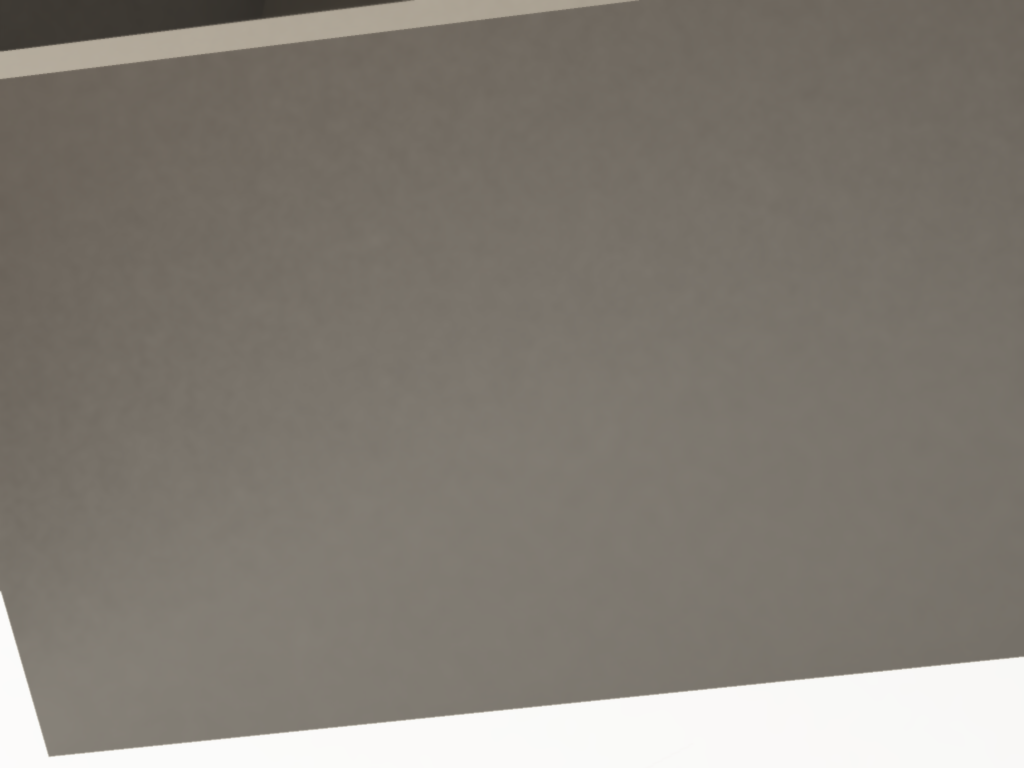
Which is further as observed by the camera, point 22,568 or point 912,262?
point 22,568

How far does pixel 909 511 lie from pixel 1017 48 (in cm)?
7.8

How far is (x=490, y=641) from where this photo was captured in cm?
43.0

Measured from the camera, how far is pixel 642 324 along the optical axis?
1.309ft

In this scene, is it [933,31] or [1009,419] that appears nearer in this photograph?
[933,31]

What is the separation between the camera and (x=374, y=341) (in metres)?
0.401

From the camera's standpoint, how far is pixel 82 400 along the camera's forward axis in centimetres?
40.7

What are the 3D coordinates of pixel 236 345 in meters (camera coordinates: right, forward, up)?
(-0.041, 0.402, 0.006)

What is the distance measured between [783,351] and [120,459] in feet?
0.334

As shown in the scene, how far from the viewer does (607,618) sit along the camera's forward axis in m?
0.427

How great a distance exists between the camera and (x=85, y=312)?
399 mm

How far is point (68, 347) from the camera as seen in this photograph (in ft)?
1.319

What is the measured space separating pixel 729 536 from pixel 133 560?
0.305 feet

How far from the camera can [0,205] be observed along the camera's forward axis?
1.279ft

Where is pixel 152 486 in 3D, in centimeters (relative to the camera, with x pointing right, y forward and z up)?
(-5.5, 41.5, -1.6)

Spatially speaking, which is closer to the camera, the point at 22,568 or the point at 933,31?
the point at 933,31

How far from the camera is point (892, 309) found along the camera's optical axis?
397 millimetres

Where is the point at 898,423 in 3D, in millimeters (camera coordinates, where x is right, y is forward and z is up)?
(58, 408, -6)

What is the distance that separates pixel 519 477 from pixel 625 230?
45 mm

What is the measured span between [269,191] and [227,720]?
0.097 meters

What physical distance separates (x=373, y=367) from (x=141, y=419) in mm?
37
